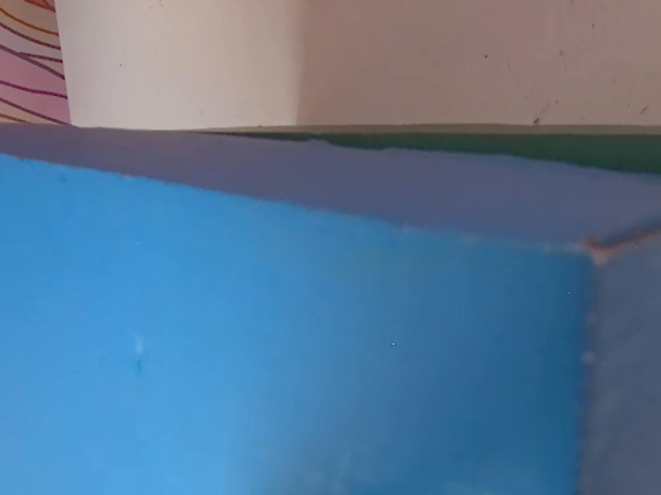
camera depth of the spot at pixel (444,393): 70 millimetres
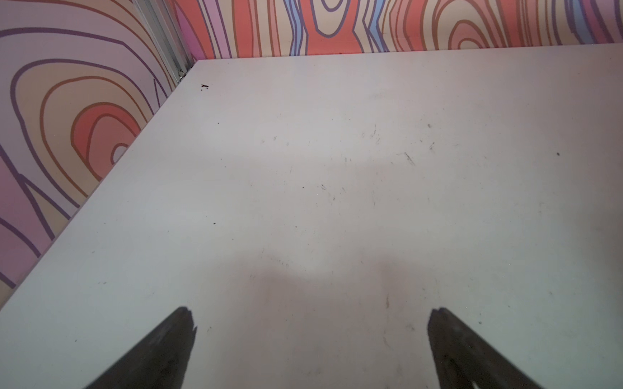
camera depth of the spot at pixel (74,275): 186 millimetres
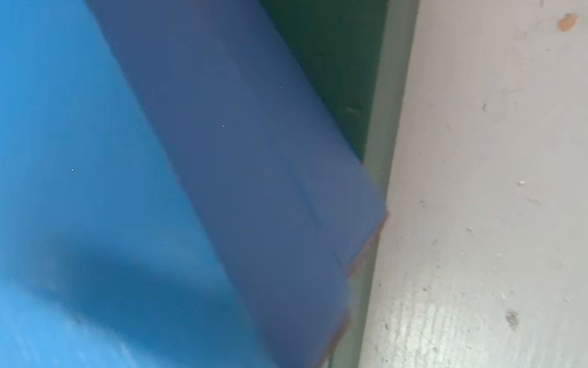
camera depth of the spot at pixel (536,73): 288 millimetres
